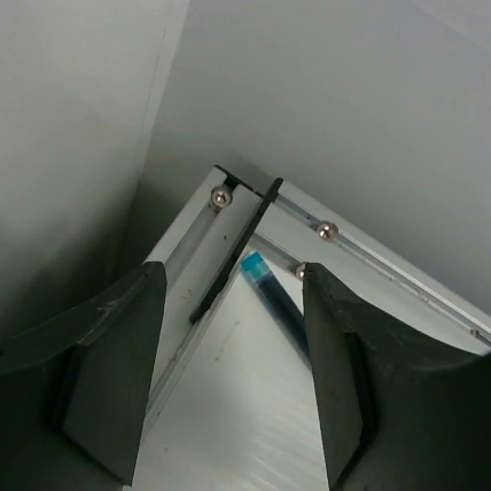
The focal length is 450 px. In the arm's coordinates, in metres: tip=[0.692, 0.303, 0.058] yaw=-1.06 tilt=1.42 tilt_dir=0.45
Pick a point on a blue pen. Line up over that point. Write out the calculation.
Blue pen: pixel (255, 267)
Going straight down, the gripper lands at: (181, 335)
Gap right in the image ≈ 0.022 m
Gap up in the image ≈ 0.020 m
Image right, in the arm's axes = (cos(yaw), sin(yaw)) = (cos(-1.06), sin(-1.06)) = (0.489, -0.872)
Image up, in the arm's axes = (-sin(yaw), cos(yaw)) = (0.872, 0.489)
Move = gap right · image right + gap up · image up = 0.022 · (0.489, -0.872) + 0.020 · (0.872, 0.489) = (0.028, -0.009) m
Target = tip + move = (0.692, 0.303) + (0.028, -0.009) = (0.720, 0.294) m
Distance to move = √(0.028² + (-0.009)²) = 0.029 m
Lined up to begin with (within 0.02 m)? 0.029 ≥ 0.02, so no
